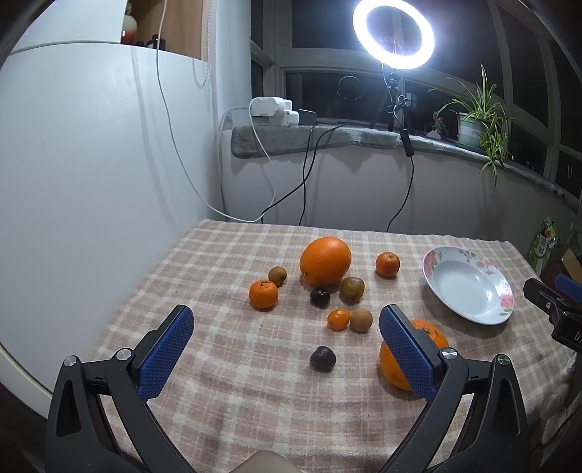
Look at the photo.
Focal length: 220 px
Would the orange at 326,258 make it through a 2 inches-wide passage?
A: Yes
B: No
B
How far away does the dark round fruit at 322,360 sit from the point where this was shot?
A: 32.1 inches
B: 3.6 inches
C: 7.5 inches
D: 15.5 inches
C
